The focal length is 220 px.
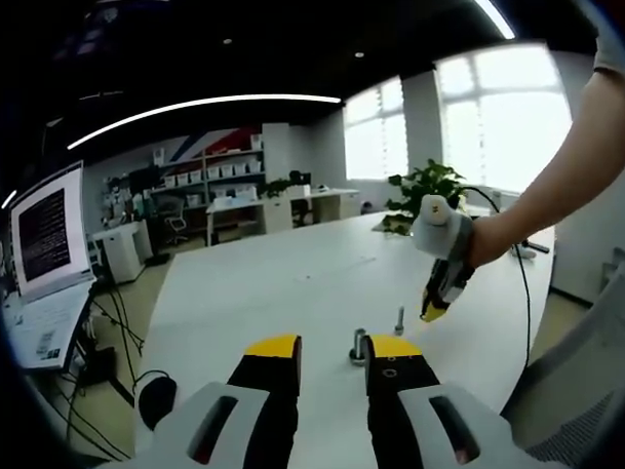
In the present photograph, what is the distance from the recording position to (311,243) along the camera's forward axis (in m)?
0.97

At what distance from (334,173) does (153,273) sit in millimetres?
4418

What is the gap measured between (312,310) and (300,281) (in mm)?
154

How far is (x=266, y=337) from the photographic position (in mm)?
399

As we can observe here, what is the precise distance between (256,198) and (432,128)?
2.85 metres

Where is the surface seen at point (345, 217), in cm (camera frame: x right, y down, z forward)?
(51.7, -27.6, 339.6)

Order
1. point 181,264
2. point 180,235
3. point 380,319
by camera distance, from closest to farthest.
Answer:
point 380,319
point 181,264
point 180,235

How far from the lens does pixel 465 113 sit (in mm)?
1918

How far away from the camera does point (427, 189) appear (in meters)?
0.93

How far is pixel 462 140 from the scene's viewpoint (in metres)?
2.09

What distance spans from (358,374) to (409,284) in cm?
32.7

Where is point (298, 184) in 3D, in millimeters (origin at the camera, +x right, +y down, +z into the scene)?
(-266, -910, 3869)

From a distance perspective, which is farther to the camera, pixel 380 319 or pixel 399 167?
pixel 399 167

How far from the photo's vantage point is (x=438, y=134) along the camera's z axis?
2.35 metres

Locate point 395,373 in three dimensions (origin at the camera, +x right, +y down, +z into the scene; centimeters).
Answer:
(3.3, 5.6, 7.0)

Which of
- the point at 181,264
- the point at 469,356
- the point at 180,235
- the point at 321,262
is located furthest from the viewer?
the point at 180,235

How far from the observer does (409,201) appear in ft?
3.08

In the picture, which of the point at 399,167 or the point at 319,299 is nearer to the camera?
the point at 319,299

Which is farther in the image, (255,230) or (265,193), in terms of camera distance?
(255,230)

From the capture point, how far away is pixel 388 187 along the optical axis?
11.817 feet

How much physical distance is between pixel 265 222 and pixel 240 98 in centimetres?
253.3

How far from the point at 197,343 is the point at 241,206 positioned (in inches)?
112.14

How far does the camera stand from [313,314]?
1.522 ft
